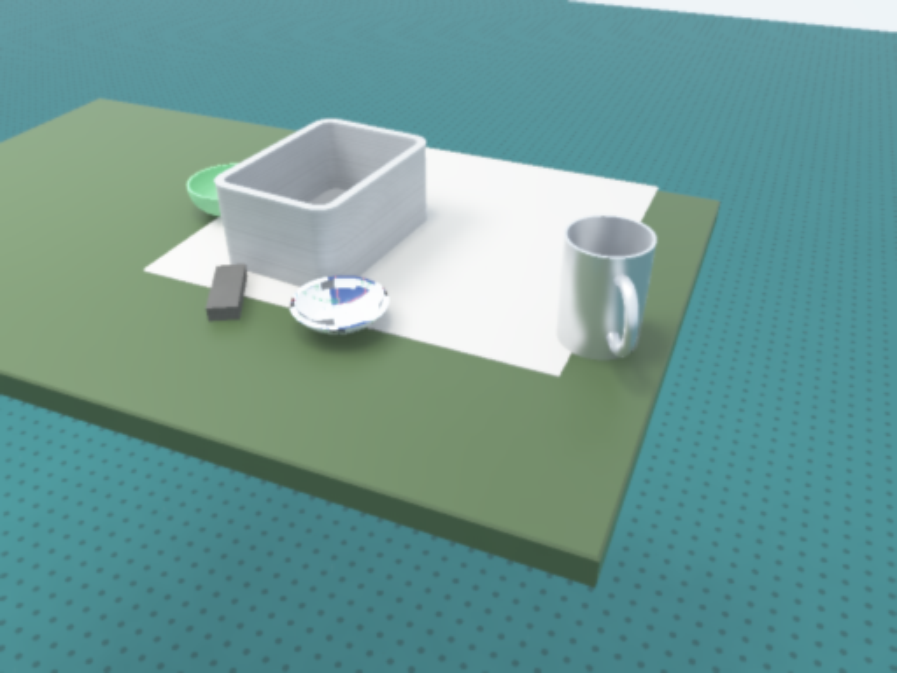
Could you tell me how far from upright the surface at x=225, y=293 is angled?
~90°
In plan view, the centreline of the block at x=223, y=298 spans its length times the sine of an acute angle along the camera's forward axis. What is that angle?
~84°
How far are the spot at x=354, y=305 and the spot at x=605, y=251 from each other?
~22.1 cm
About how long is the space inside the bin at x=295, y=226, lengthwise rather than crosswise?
~17.0 cm
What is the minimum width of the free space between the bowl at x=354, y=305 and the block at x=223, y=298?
~4.8 cm
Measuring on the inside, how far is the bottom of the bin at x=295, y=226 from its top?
~7.6 cm
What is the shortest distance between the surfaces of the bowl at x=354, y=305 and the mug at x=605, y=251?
~14.3 cm
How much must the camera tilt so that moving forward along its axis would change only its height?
~55°
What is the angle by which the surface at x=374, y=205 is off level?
~90°
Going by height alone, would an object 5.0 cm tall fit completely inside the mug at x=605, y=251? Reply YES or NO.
YES
